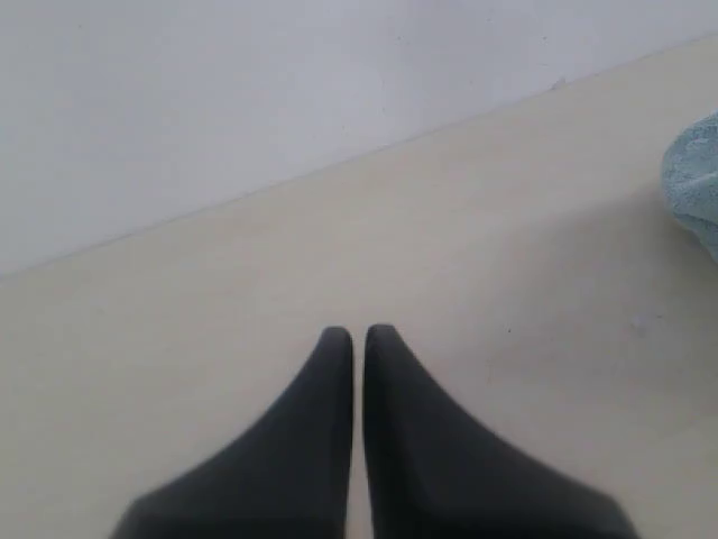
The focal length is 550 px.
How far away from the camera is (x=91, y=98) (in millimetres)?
586

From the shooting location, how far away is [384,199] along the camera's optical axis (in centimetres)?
58.7

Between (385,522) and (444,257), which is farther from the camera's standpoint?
(444,257)

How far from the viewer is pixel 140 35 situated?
1.847 feet

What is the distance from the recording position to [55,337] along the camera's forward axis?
0.533 metres

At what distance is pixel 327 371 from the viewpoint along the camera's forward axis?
0.305ft

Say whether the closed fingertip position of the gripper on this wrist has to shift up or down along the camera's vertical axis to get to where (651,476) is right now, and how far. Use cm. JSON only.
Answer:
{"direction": "down", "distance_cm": 8.4}

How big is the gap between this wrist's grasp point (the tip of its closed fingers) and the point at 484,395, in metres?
0.245

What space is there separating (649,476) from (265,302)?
0.315m

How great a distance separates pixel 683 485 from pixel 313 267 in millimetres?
327

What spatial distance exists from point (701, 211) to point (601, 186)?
5.75 inches

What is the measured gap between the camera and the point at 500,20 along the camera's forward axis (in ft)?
2.068

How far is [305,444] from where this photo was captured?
70 mm

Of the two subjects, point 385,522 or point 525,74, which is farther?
point 525,74

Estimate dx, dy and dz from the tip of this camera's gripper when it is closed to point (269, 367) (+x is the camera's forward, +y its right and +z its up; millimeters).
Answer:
(297, -67, -61)

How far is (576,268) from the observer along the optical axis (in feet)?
1.367

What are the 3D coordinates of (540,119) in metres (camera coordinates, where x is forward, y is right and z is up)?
(0.647, 0.214, 0.146)

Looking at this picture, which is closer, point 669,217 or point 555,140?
point 669,217

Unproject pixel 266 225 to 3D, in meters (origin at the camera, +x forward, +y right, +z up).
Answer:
(0.610, -0.100, 0.022)

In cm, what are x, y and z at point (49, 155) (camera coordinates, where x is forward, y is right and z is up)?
(60.9, -33.5, 9.7)

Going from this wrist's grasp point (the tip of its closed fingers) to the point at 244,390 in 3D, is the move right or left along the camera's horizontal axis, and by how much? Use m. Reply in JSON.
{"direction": "left", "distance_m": 0.084}

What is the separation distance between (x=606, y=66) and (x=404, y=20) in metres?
0.272

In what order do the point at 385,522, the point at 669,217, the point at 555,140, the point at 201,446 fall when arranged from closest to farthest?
the point at 385,522
the point at 201,446
the point at 669,217
the point at 555,140

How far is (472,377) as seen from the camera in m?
0.357

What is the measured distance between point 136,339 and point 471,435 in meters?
0.474

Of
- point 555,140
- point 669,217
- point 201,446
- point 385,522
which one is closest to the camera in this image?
point 385,522

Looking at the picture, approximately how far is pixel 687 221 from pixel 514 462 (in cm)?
37.6
